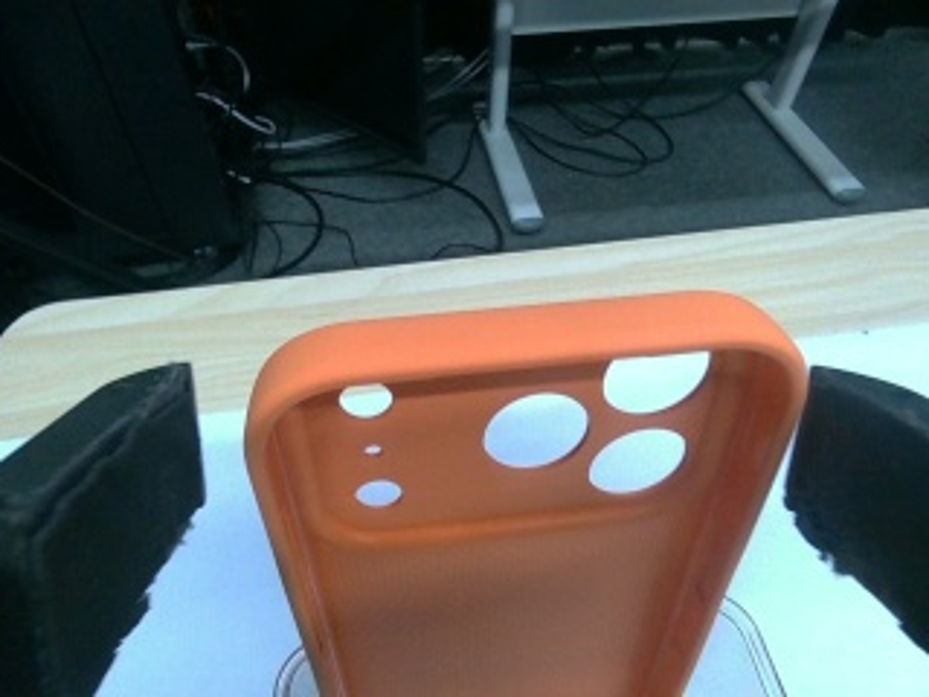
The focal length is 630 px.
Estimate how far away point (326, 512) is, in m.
0.102
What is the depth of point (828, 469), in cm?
8.1
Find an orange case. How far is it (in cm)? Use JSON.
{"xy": [518, 585], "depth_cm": 11.7}
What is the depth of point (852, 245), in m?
0.349
